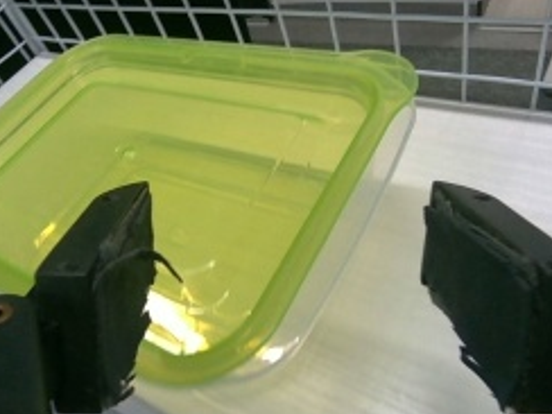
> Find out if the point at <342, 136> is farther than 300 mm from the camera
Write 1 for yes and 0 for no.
0
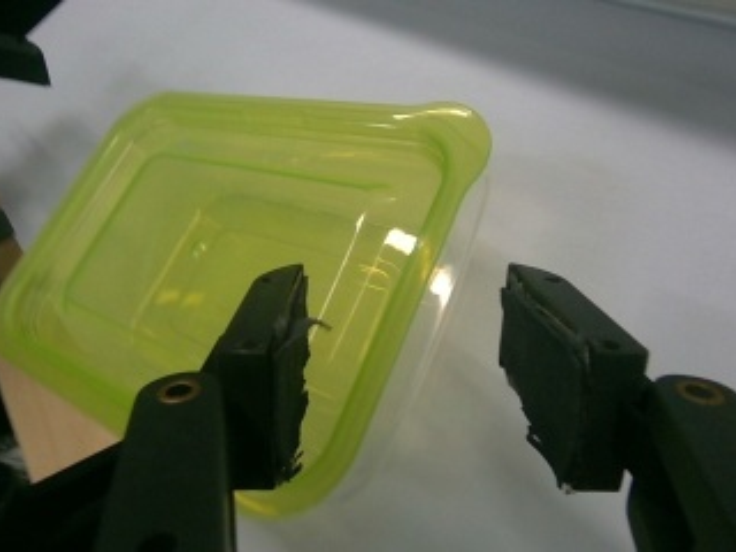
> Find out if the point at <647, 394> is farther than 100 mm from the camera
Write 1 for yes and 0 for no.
0
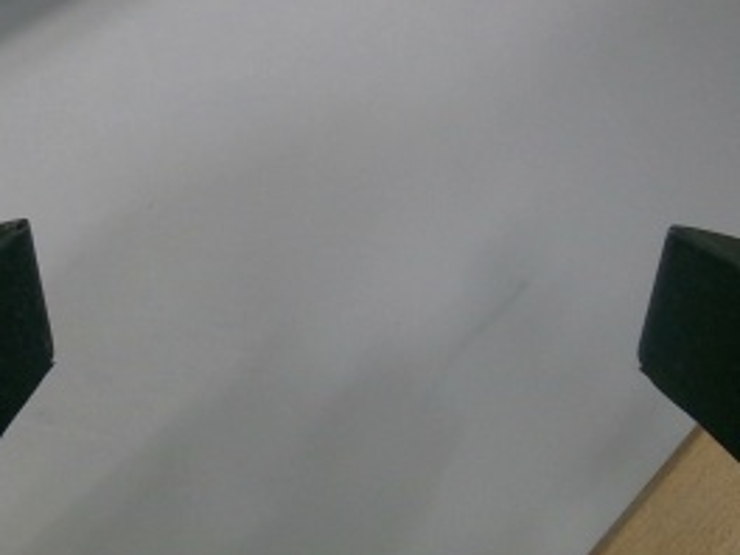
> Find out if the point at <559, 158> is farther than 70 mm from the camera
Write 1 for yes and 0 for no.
1
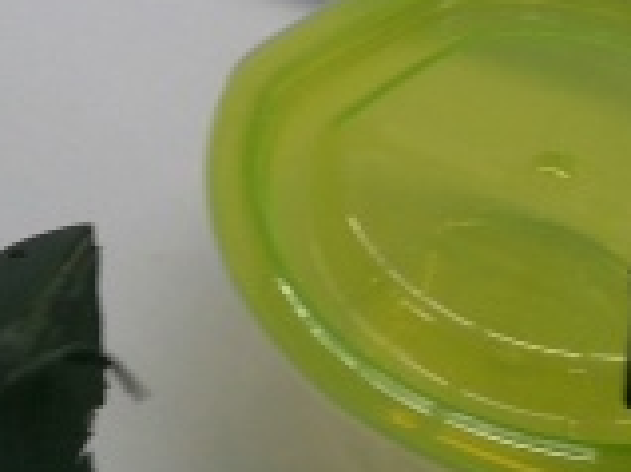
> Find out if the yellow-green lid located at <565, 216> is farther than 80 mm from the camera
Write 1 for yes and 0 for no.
1
